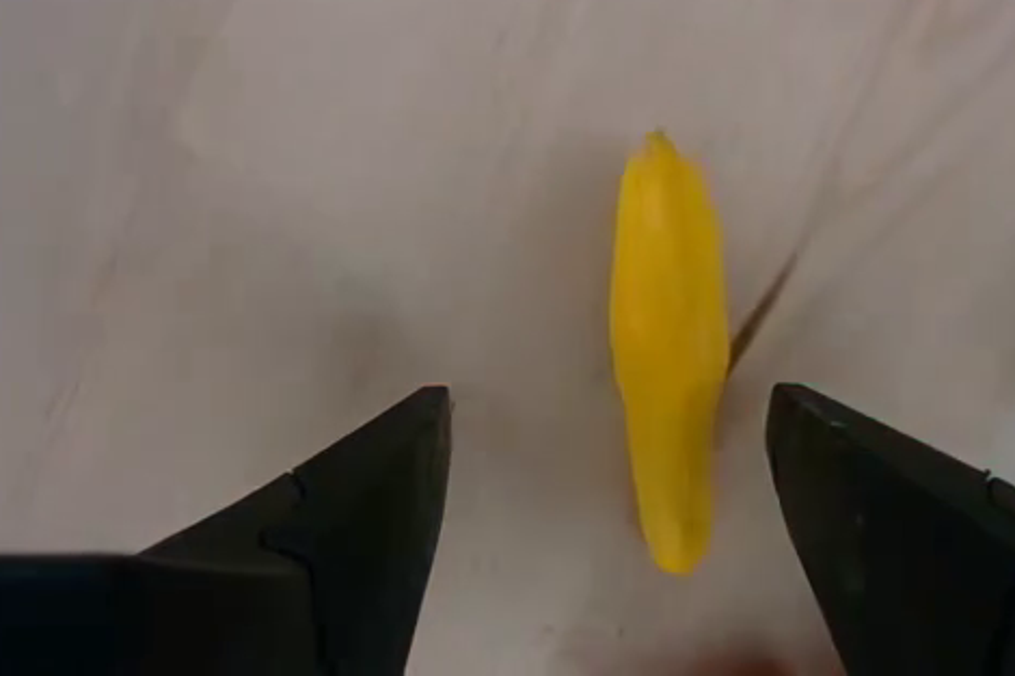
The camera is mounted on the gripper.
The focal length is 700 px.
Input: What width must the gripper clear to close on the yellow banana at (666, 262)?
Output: 0.017 m
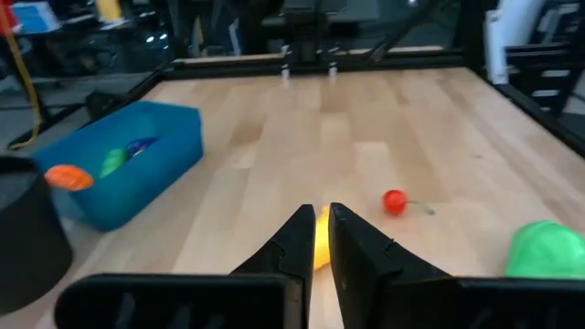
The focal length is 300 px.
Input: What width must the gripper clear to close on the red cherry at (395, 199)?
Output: 0.024 m
